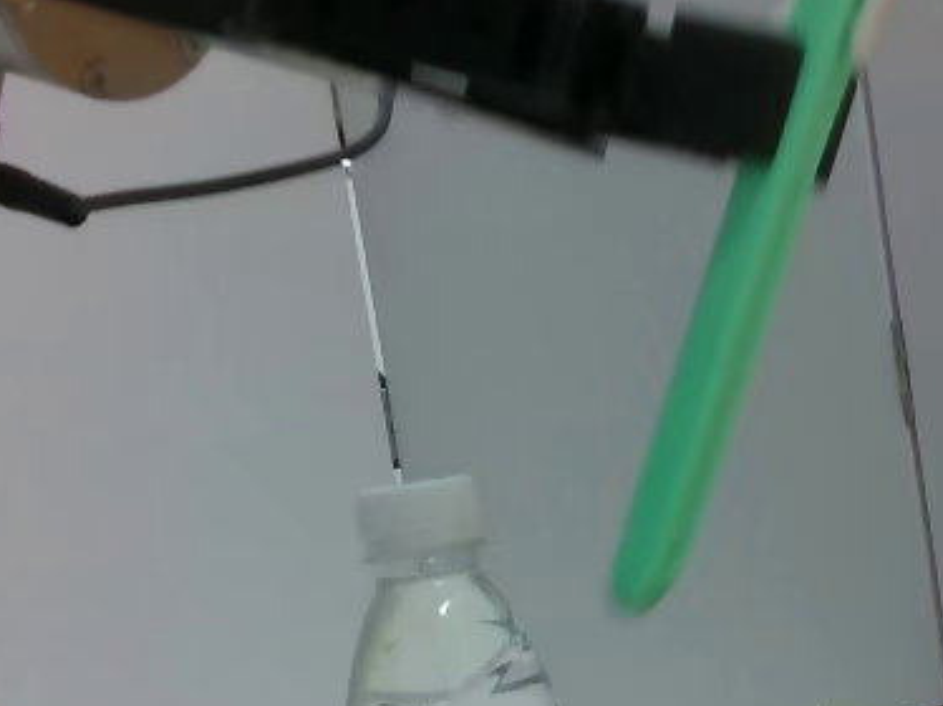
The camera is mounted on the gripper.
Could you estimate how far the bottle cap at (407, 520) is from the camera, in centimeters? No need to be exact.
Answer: Depth: 39 cm.
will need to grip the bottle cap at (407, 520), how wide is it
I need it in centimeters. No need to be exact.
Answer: 2 cm, roughly.
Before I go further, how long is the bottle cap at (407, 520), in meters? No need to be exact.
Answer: Probably 0.03 m.
